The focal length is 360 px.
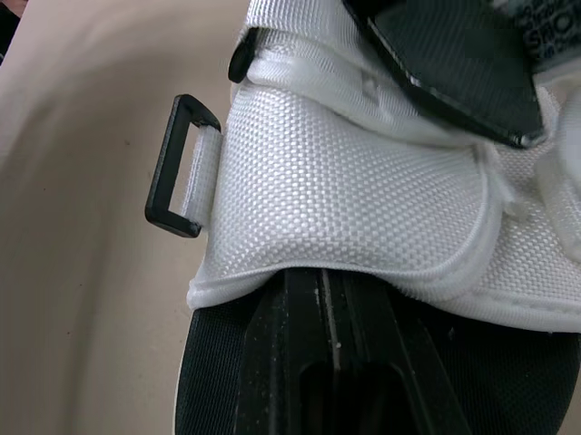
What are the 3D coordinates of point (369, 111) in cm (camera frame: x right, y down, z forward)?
(1.7, -2.2, 7.6)

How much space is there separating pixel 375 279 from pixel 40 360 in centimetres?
12.6

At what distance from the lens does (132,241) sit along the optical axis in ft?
0.477

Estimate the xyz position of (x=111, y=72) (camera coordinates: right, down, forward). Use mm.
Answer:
(-107, -85, 213)

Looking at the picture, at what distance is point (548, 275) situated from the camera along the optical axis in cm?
7.7

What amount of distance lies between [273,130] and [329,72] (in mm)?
16

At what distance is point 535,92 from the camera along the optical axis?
0.224 ft

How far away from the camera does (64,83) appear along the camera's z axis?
214 millimetres

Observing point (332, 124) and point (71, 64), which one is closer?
point (332, 124)

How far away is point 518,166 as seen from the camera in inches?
3.44

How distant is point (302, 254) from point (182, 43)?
204 millimetres

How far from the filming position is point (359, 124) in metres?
0.076

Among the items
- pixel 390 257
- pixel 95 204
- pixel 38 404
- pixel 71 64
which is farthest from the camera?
pixel 71 64

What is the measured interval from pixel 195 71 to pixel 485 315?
188 mm

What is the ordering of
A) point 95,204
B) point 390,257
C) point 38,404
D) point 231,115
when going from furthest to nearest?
point 95,204, point 38,404, point 231,115, point 390,257

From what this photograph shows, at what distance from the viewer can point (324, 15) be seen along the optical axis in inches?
2.78

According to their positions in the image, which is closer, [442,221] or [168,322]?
[442,221]

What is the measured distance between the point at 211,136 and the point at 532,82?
7.2 centimetres

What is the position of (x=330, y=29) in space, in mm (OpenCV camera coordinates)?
(8, -37, 70)

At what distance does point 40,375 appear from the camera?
121 millimetres

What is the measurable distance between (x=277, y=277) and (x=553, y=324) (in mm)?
62

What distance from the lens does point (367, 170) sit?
0.071 meters
